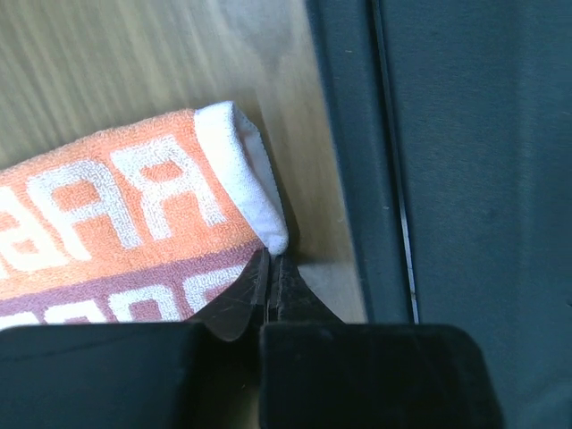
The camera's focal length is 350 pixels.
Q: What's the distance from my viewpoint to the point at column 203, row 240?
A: Roughly 149 mm.
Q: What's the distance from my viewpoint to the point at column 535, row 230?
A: Roughly 129 mm.
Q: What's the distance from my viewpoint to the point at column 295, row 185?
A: Roughly 139 mm.
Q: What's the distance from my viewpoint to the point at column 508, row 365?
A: Roughly 155 mm.
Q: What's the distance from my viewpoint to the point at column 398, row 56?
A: Roughly 114 mm.
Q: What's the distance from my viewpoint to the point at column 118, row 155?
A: Roughly 136 mm.
